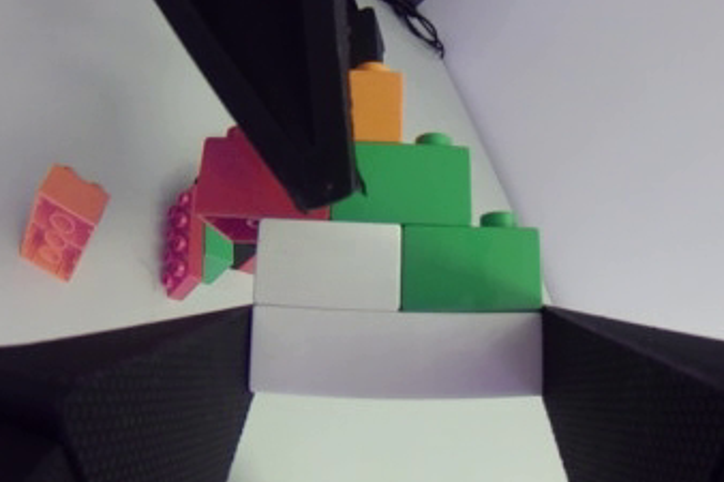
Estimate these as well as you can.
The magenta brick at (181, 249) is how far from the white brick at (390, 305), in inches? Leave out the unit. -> 7
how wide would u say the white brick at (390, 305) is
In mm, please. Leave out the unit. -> 20
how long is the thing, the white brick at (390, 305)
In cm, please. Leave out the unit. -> 3
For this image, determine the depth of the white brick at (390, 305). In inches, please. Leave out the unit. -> 4
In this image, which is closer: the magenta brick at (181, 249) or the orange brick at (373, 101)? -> orange brick
